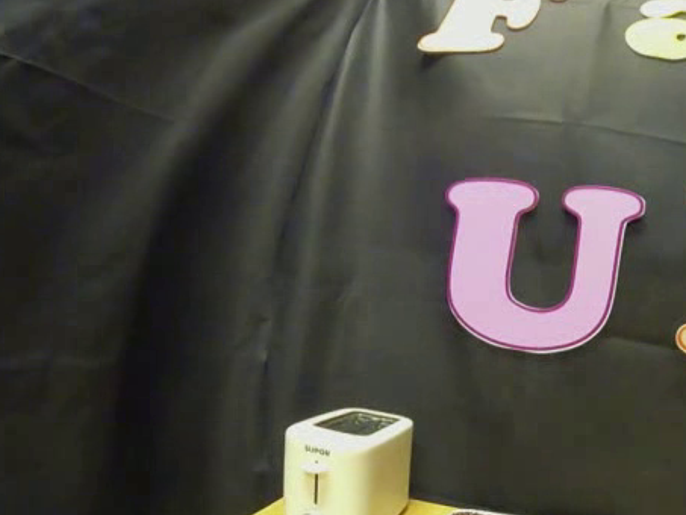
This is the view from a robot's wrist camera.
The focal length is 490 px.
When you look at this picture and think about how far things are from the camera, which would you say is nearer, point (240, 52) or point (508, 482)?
point (508, 482)
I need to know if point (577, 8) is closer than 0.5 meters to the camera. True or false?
false
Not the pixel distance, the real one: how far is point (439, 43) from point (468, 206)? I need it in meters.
0.440 meters
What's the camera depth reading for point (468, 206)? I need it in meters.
0.792 meters
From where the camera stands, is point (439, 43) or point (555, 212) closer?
point (555, 212)
